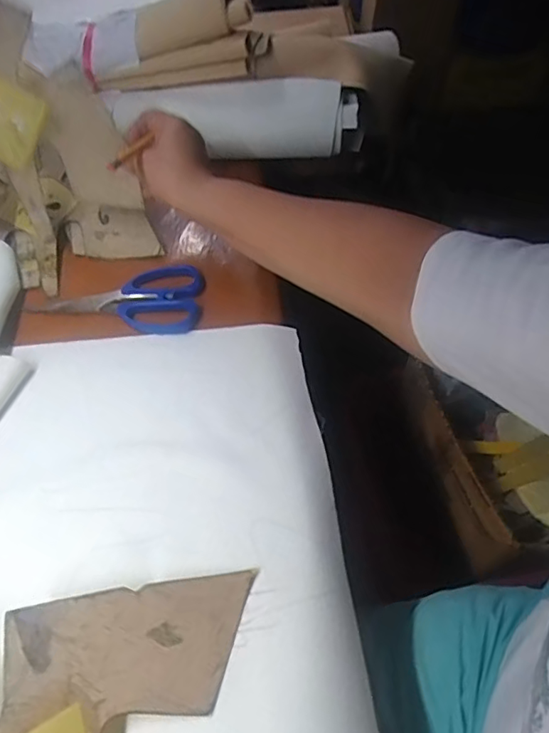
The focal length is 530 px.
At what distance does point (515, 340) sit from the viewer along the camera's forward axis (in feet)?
0.917

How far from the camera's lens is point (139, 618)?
344 mm

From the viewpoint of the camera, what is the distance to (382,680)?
1.512ft

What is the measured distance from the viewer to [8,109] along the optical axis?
1.571ft

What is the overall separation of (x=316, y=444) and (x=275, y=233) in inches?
6.77

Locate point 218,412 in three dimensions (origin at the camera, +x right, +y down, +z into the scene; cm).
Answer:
(-4.7, 3.9, 44.9)

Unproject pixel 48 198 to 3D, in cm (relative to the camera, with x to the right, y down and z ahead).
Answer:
(-24.2, -17.9, 56.9)

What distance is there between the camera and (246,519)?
1.296ft

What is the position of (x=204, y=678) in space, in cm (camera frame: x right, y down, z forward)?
(-4.4, 19.5, 33.4)

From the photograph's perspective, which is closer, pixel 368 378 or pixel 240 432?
pixel 240 432

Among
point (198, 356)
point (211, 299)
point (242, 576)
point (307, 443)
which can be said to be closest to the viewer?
point (242, 576)

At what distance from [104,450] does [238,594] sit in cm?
16.1

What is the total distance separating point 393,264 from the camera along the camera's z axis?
37.8cm

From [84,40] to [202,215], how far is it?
0.323 metres

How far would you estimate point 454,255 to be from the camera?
0.334m

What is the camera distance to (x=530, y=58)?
936mm

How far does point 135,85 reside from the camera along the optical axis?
0.602 m

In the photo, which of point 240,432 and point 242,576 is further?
point 240,432

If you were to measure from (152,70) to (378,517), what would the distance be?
637mm

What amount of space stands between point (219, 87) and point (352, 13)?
465 millimetres

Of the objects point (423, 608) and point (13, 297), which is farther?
point (13, 297)

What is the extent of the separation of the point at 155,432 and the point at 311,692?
22.1 cm

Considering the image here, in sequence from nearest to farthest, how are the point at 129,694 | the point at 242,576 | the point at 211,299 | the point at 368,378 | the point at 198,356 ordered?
the point at 129,694
the point at 242,576
the point at 198,356
the point at 211,299
the point at 368,378
